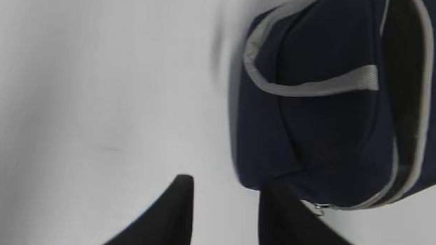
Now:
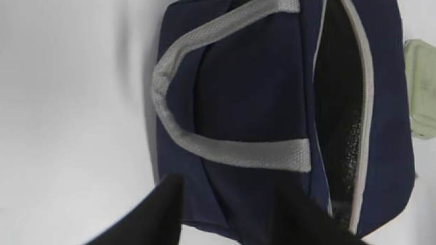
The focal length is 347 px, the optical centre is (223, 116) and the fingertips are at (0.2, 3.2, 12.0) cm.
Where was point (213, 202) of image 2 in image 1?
[288, 148]
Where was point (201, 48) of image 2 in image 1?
[287, 20]
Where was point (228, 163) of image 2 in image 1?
[305, 95]
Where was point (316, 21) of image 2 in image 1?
out of view
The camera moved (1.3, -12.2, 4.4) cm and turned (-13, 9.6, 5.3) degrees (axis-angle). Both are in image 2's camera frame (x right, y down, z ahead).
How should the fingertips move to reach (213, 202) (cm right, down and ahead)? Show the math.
Match in image 1: (288, 148)
Lens distortion: small
Corrected for the turn = (288, 148) rotated by (13, -9.6, -5.3) degrees = (228, 66)
Shift in y = 66 − 202 = -136 px
Pixels from centre = 66 − 116 = -50 px
Depth = (focal length × move down − pixels from centre × move ahead) / shift = (347 × (-12.2) − (-50) × 4.4) / (-136) = (-4233.4 − (-220)) / (-136) = -4013.4 / (-136) = 29.5 cm
Right of the camera = (x − centre x) × depth / focal length = (213 − 223) × 29.5 / 347 = -0.9 cm
Down from the camera = (y − centre y) × depth / focal length = (202 − 116) × 29.5 / 347 = 7.3 cm
From the fingertips = (right, down, depth) − fingertips = (-0.9, 7.3, 29.5) − (0.2, 3.2, 12.0) = (-1.1, 4.1, 17.5) cm
Is that point where the fingertips would close? no
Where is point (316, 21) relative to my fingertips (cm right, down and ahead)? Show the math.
Match in image 1: out of view, so can't triangulate
Depth by eye ≈ 22.7 cm
Right of the camera = (x − centre x) × depth / focal length = (316 − 223) × 22.7 / 347 = 6.1 cm
Down from the camera = (y − centre y) × depth / focal length = (21 − 116) × 22.7 / 347 = -6.2 cm
From the fingertips = (right, down, depth) − fingertips = (6.1, -6.2, 22.7) − (0.2, 3.2, 12.0) = (5.9, -9.4, 10.7) cm
Is that point where the fingertips would close? no
